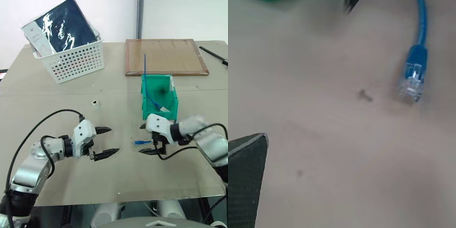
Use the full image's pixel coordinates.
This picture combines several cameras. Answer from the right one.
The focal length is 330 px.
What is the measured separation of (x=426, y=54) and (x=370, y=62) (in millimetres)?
30

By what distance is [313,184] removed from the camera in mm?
127

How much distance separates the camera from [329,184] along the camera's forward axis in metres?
0.13

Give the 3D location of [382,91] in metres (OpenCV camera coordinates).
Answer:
(0.020, -0.011, 0.163)

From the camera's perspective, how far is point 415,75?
16.1 centimetres

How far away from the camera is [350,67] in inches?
6.86

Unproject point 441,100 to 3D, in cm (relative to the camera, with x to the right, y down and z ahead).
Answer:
(4.9, -0.7, 15.9)

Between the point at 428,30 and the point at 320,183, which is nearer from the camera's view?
the point at 320,183

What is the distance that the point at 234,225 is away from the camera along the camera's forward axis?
0.07 meters

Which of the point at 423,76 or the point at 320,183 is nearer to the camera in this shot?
the point at 320,183

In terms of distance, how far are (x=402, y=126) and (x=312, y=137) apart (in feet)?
0.14

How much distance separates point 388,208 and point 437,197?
19mm

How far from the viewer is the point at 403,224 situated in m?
0.12

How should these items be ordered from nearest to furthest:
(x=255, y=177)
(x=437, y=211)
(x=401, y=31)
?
(x=255, y=177), (x=437, y=211), (x=401, y=31)

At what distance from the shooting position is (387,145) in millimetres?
142

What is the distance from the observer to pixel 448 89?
0.536 ft

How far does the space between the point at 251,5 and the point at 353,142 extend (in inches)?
4.80

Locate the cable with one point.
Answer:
[417,73]
